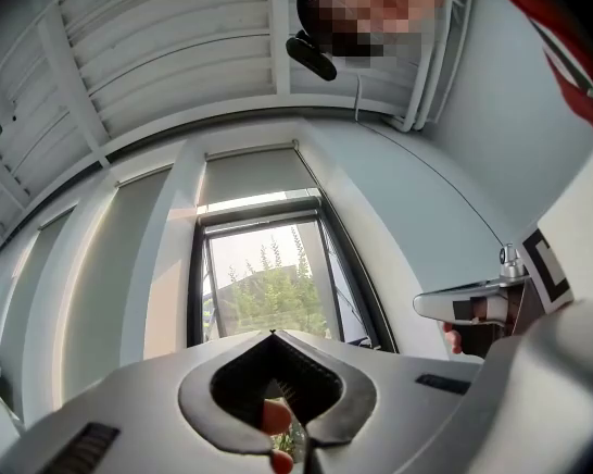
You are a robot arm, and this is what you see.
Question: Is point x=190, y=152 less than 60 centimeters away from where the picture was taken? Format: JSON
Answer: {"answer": false}

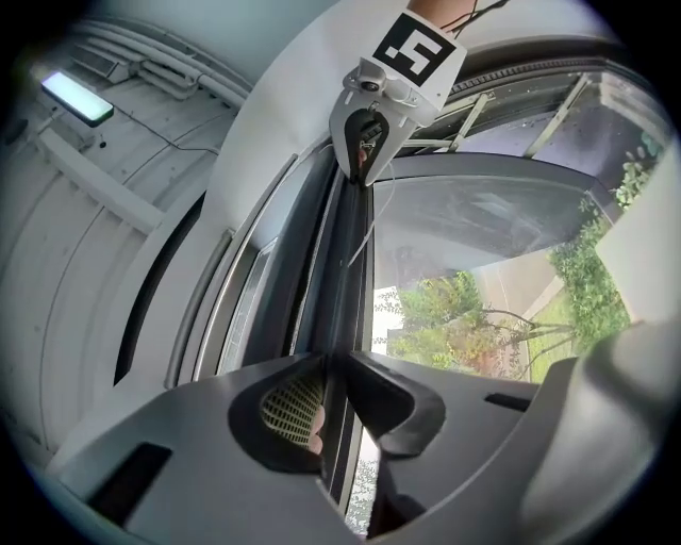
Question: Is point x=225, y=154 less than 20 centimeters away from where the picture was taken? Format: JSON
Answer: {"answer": false}

